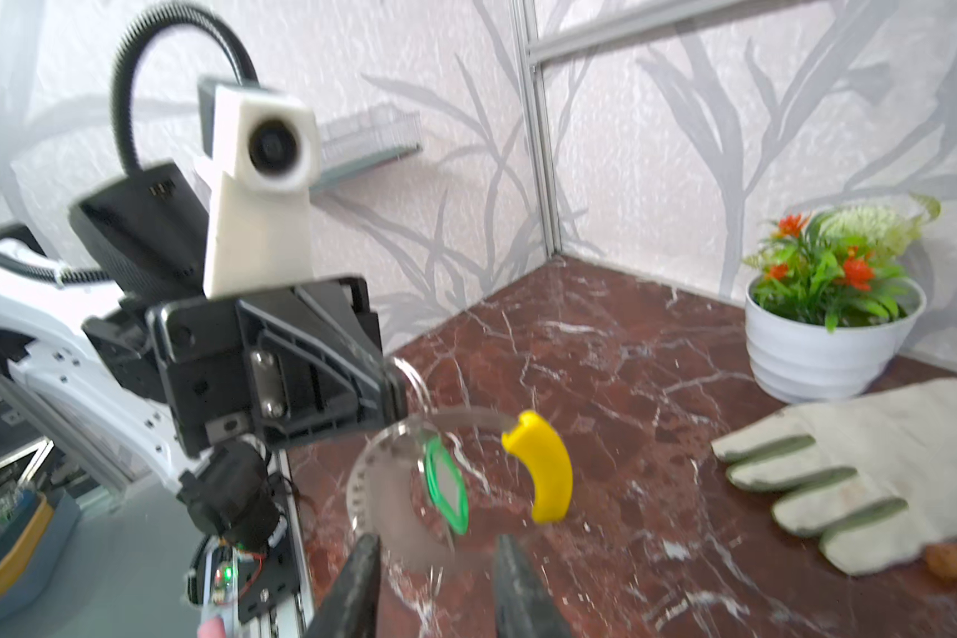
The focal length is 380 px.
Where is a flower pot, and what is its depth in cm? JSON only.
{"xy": [810, 362], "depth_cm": 38.5}
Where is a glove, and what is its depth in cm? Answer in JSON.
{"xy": [873, 462], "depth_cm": 34.5}
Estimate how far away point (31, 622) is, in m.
0.515
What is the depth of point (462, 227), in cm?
83.9
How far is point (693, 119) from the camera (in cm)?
56.3
